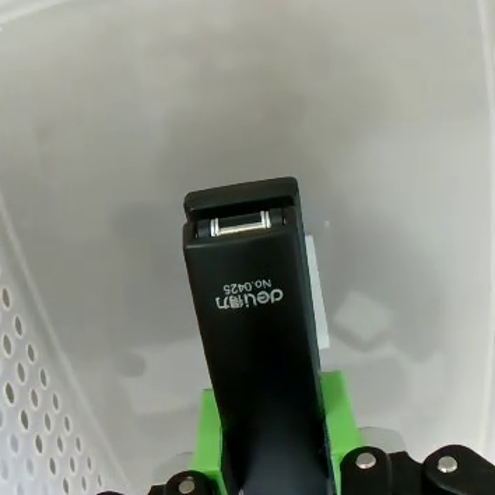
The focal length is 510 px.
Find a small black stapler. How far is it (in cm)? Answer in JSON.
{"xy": [257, 361], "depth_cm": 12.0}
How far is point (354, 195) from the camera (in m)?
0.177
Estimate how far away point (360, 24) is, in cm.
15.1
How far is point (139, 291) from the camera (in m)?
0.182
